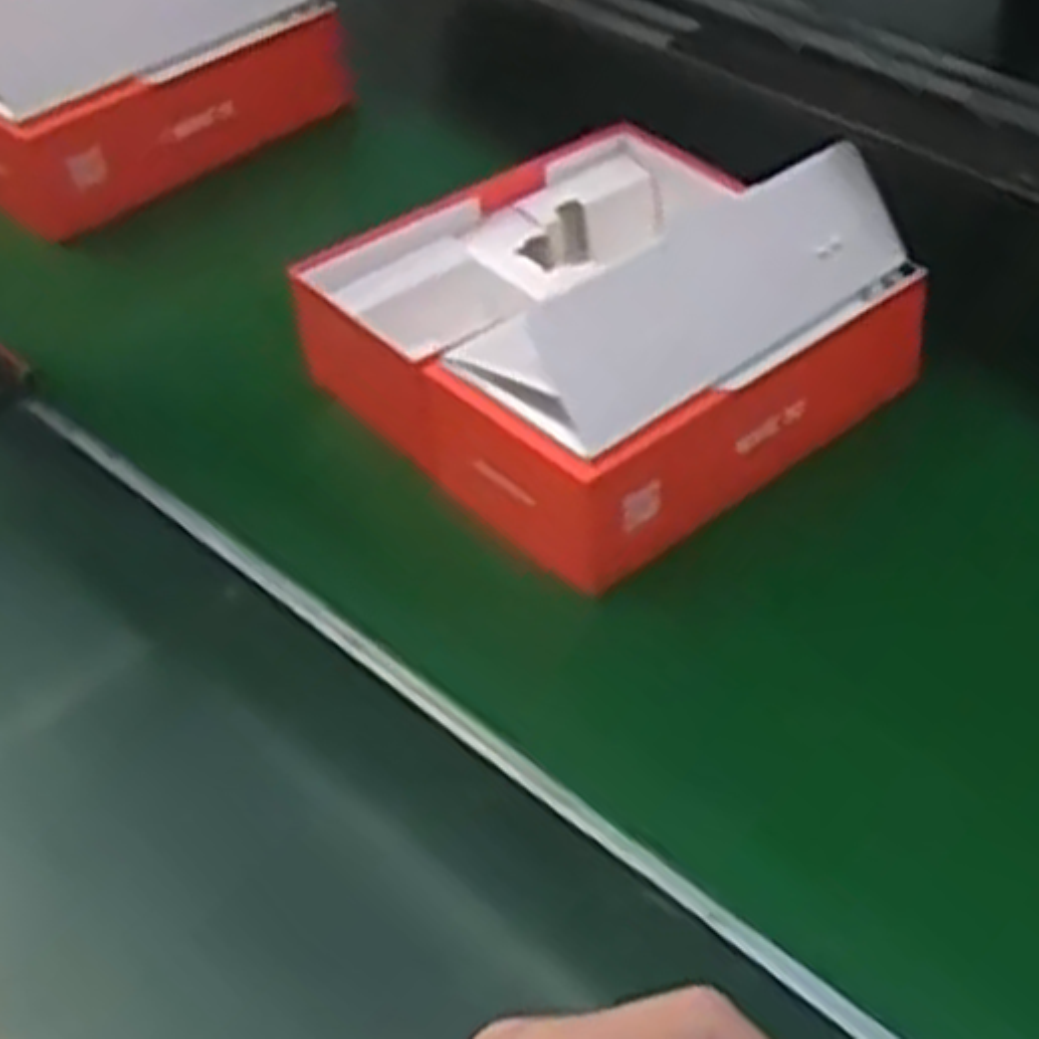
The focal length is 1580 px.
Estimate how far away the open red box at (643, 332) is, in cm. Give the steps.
Endpoints: (365, 426), (860, 153)
True span ≈ 22.3 cm
Span in pixels = sqrt((860 - 365)^2 + (426 - 153)^2) = 565 px
Distance from the camera = focal length * true span / span in pixels = 1580 * 22.3 / 565 = 62.4 cm
